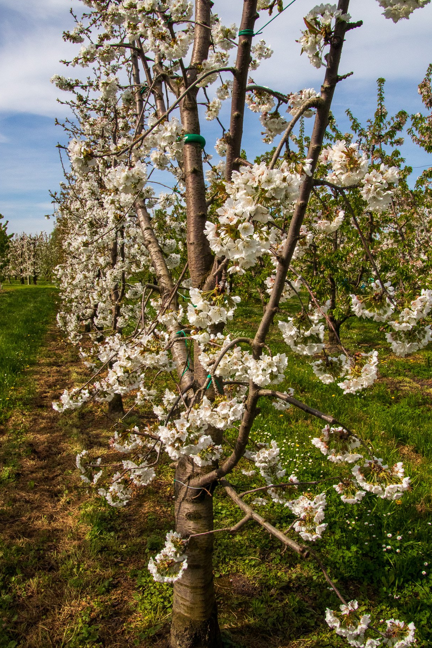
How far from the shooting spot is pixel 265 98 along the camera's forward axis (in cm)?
248

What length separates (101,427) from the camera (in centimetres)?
562

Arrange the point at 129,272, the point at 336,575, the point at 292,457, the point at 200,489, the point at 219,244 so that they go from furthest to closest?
1. the point at 129,272
2. the point at 292,457
3. the point at 336,575
4. the point at 200,489
5. the point at 219,244

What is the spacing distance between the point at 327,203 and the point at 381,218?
1007mm

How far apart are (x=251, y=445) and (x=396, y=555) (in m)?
1.48

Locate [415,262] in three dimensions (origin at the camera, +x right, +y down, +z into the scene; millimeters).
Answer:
(3780, -1164, 7237)

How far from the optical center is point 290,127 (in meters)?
1.29

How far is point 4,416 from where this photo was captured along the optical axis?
5634 millimetres

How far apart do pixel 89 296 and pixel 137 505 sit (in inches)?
151

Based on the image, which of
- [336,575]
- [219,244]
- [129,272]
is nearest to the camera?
[219,244]

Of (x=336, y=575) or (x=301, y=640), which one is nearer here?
(x=301, y=640)

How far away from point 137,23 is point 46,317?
13601mm

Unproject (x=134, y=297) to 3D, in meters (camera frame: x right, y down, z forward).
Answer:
(-1.22, -0.40, 5.82)

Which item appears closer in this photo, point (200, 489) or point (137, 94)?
point (200, 489)

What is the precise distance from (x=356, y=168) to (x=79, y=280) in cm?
578

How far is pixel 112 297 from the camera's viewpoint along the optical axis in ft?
18.3

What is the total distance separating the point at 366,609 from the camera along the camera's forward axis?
8.76 feet

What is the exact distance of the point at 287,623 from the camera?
2.62m

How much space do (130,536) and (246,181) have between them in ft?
11.0

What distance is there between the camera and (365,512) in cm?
341

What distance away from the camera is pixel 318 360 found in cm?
180

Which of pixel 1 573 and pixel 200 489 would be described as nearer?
pixel 200 489

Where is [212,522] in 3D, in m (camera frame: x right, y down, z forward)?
(-0.02, 1.17, 2.30)
